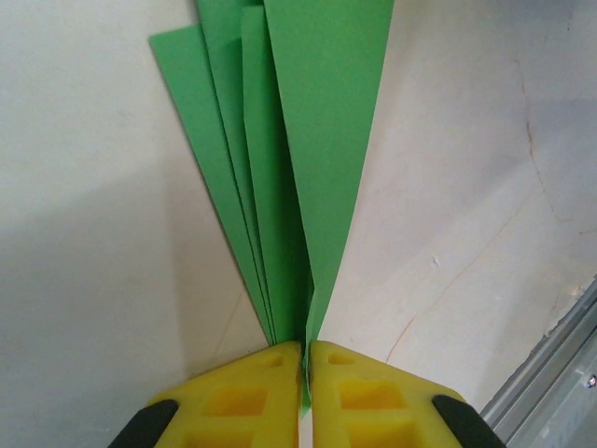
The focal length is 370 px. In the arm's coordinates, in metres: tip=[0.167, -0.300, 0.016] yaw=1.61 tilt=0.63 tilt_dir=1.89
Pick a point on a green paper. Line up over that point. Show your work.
Green paper: pixel (298, 140)
Going straight down, the gripper lands at: (299, 355)
Error right in the picture ≈ -0.004 m
Error up in the picture ≈ 0.055 m
Picture right, in the arm's axes = (cos(yaw), sin(yaw)) = (cos(1.61), sin(1.61)) = (-0.039, 0.999)
Picture up, in the arm's axes = (-sin(yaw), cos(yaw)) = (-0.999, -0.039)
Move = error right · picture right + error up · picture up = -0.004 · (-0.039, 0.999) + 0.055 · (-0.999, -0.039) = (-0.055, -0.006) m
Target = tip + move = (0.167, -0.300) + (-0.055, -0.006) = (0.112, -0.306) m
Length of the move = √((-0.055)² + (-0.006)²) = 0.055 m
Lined up before moving (within 0.02 m)? 0.055 ≥ 0.02, so no
